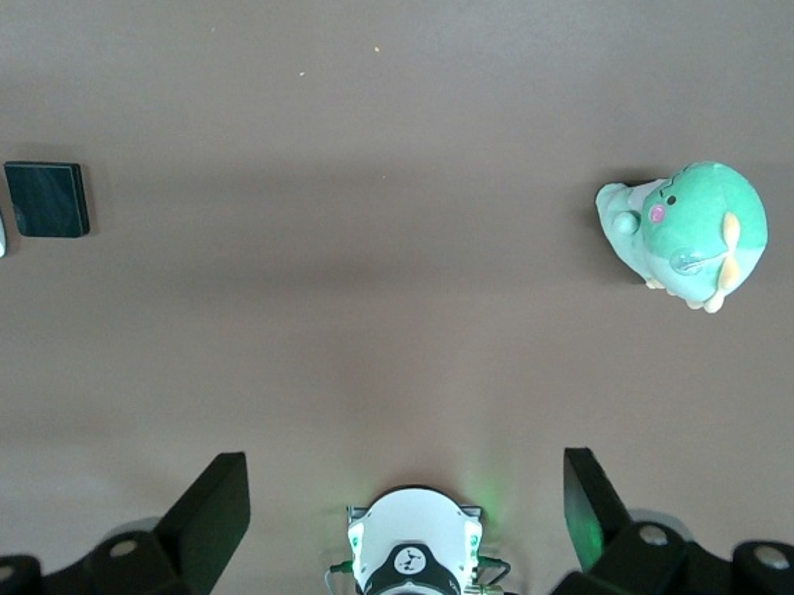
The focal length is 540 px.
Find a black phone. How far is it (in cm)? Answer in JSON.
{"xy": [45, 189], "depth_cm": 58.5}
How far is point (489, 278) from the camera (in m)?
0.642
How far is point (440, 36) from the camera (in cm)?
55.5
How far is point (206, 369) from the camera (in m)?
0.679
